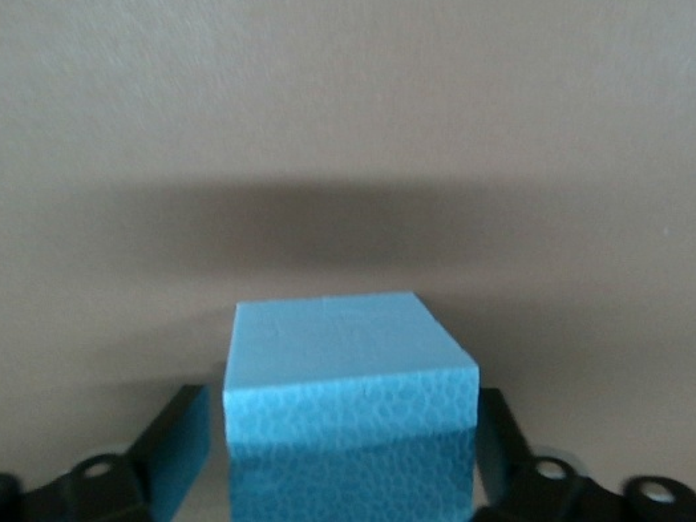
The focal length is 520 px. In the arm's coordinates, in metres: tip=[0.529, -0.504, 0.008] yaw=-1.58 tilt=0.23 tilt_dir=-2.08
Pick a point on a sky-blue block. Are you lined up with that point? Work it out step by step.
Sky-blue block: pixel (351, 392)
Spot straight below the gripper: (342, 403)
Gap right in the picture: about -0.003 m
Gap up in the picture: about 0.027 m
Picture right, in the arm's axes = (cos(yaw), sin(yaw)) = (cos(-1.58), sin(-1.58)) = (-0.009, -1.000)
Picture up, in the arm's axes = (-sin(yaw), cos(yaw)) = (1.000, -0.009)
Move = gap right * picture right + gap up * picture up = -0.003 * (-0.009, -1.000) + 0.027 * (1.000, -0.009) = (0.027, 0.003) m
Goal = tip + move = (0.529, -0.504) + (0.027, 0.003) = (0.556, -0.501) m
Distance to move = sqrt(0.027^2 + 0.003^2) = 0.027 m
Lined up (within 0.02 m)? 0.027 >= 0.02, so no
